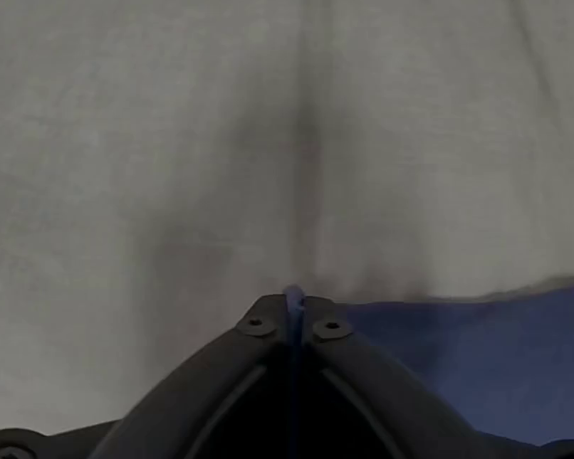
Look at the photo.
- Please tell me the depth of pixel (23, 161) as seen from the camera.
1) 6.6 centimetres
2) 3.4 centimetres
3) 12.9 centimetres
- 3
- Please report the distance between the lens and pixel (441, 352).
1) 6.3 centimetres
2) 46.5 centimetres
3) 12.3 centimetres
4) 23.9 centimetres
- 3
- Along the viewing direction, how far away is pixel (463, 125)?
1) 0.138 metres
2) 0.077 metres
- 1
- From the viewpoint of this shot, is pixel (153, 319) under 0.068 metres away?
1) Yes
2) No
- 2
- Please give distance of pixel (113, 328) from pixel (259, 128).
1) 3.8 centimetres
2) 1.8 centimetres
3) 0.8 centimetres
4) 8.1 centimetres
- 4
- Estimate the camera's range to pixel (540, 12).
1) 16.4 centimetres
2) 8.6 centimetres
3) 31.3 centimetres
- 1
